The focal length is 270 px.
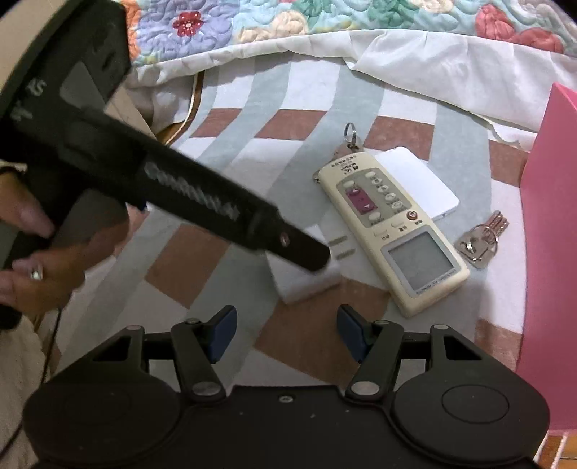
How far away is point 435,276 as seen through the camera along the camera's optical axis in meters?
0.148

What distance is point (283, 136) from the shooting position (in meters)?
0.293

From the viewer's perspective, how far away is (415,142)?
0.765 feet

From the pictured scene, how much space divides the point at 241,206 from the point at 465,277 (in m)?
0.142

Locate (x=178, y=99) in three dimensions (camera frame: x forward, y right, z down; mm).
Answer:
(402, -194, -272)

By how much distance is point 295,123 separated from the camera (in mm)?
301

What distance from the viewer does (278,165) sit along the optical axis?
266 mm

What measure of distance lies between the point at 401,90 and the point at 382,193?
189mm

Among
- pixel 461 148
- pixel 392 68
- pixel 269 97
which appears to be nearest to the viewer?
pixel 461 148

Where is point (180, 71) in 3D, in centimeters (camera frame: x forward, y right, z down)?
(33.2, -16.6, -28.2)

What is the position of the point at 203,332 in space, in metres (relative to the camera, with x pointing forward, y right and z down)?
(0.095, -0.031, 0.031)

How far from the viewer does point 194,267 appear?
0.224m

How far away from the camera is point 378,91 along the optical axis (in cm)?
28.1

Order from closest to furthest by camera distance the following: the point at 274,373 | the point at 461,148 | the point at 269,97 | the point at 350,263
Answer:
the point at 274,373
the point at 350,263
the point at 461,148
the point at 269,97

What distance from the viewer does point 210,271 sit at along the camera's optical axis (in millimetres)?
216

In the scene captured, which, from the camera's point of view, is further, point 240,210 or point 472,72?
point 472,72

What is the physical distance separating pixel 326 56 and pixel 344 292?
306 mm

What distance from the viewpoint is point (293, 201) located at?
0.231 metres

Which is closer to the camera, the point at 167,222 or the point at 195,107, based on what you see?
the point at 167,222

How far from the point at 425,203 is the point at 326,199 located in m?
0.083

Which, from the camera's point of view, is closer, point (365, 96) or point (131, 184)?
point (131, 184)

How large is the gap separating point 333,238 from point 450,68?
0.238m

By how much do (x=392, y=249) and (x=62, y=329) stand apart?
0.363 meters
